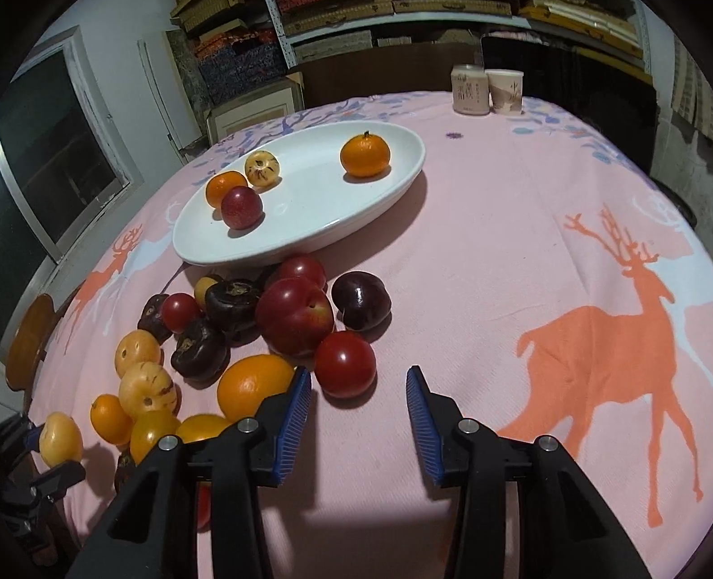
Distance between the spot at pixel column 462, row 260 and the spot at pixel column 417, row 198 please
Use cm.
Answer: 8.4 centimeters
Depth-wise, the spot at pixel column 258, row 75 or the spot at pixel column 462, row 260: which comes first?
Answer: The spot at pixel column 462, row 260
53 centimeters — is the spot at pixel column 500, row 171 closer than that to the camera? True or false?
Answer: True
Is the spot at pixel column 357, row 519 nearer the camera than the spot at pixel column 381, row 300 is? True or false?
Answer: True
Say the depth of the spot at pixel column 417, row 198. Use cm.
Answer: 22.3 centimeters
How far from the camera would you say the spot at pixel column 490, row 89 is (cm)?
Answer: 34.6 centimeters
